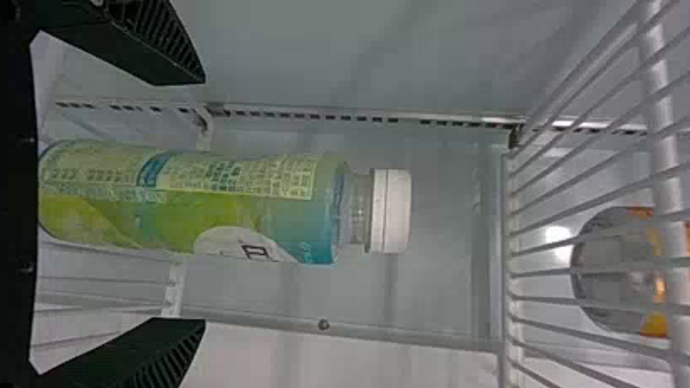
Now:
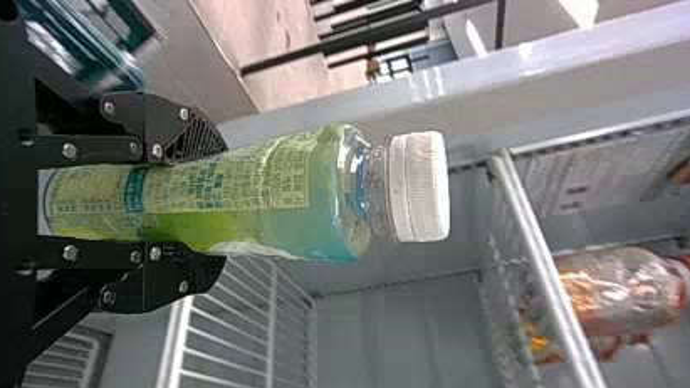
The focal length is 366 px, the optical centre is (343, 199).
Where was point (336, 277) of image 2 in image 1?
[253, 77]
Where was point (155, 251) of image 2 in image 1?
moved
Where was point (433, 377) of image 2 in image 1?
[387, 281]
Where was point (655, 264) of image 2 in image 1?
out of view
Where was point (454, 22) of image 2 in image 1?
out of view
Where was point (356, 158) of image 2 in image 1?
moved
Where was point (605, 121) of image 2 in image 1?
out of view
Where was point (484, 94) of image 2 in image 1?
out of view
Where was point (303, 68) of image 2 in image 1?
out of view
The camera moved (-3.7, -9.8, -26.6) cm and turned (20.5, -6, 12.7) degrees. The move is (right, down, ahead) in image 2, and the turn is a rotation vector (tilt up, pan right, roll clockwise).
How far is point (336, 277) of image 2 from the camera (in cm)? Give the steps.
Match in image 1: (253, 77)
Lens distortion: small
Without the rotation = (253, 77) rotated by (-20.5, 6, -12.7) degrees = (287, 229)
Parallax in x = 287 - 336 = -49 px
Pixels from centre = 287 - 343 = -56 px
Depth = (focal length * move right - pixels from centre * move ahead) / parallax = (366 * (-3.7) - (-56) * (-26.6)) / (-49) = (-1354.2 - 1489.6) / (-49) = -2843.8 / (-49) = 58.0 cm
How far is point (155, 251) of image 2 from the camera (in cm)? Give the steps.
Match in image 1: it moved, so can't triangulate
Estimated depth ~ 13.2 cm
